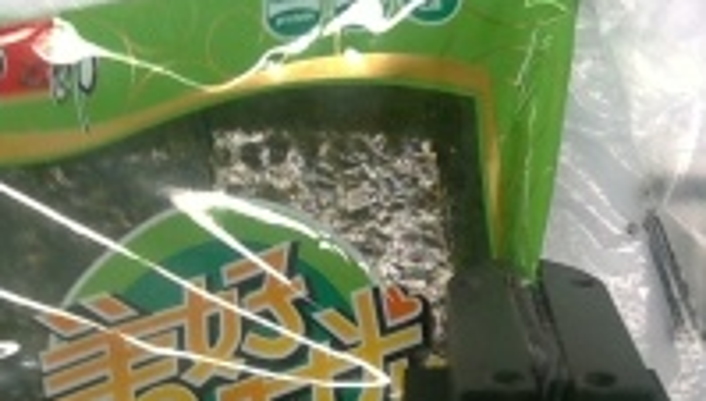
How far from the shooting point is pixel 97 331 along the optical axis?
11.1 cm

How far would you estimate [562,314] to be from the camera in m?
0.09

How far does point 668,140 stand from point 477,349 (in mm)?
69

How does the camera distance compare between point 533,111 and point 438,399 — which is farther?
point 533,111

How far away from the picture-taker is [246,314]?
0.357 ft

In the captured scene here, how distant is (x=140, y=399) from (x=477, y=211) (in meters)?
0.05

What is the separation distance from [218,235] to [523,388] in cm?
5.5

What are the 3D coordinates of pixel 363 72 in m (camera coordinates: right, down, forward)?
(0.002, -0.018, 0.116)

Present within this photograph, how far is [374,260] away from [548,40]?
0.135 feet

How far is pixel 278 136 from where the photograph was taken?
0.12m

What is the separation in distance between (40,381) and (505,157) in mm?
72

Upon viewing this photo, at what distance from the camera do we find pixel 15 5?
16.3 cm

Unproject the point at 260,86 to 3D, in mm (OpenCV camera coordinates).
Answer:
(-13, -16, 118)

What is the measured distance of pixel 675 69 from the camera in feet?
0.44

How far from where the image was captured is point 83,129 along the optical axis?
0.12 meters

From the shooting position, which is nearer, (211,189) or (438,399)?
(438,399)

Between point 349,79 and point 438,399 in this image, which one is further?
point 349,79

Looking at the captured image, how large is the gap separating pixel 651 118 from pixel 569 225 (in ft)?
0.08

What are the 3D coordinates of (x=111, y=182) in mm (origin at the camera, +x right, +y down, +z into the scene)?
(-34, -2, 118)

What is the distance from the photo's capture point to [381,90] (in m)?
0.12

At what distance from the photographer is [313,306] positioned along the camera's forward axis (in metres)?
0.11
